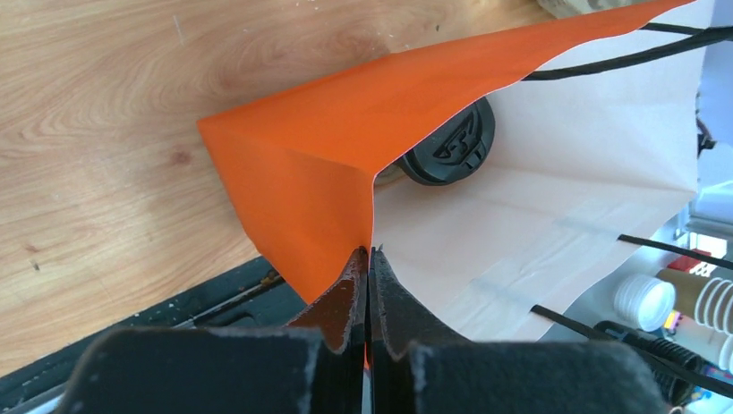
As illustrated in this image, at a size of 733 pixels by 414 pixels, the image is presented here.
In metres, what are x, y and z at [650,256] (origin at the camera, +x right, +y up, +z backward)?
(0.540, -0.094, -0.720)

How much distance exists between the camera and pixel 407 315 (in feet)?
0.272

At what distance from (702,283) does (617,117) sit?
602 millimetres

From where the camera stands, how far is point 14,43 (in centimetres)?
27.7

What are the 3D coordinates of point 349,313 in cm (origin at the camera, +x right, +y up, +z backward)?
(-0.4, -2.3, -8.4)

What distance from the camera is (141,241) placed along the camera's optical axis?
0.340 m

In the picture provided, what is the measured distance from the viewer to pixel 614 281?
2.251 ft

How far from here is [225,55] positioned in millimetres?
337

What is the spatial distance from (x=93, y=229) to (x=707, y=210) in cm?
97.8

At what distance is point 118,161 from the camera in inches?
12.57

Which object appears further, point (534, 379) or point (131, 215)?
point (131, 215)

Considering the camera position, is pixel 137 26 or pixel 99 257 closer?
pixel 137 26

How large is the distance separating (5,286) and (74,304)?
4.7 cm

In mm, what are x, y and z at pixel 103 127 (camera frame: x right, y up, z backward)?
(-210, 64, -310)

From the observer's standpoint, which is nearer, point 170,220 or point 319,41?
point 170,220

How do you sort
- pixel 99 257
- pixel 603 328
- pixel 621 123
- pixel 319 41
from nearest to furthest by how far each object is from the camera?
pixel 621 123 < pixel 99 257 < pixel 319 41 < pixel 603 328

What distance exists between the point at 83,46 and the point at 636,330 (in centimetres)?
86.0

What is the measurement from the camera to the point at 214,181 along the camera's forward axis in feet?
1.166

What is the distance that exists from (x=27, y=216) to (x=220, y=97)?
176 mm

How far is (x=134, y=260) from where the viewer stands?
0.341 metres

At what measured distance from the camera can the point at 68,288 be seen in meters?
0.323

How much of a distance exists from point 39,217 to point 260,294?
19.4 cm

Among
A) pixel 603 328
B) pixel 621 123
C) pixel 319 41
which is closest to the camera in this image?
pixel 621 123
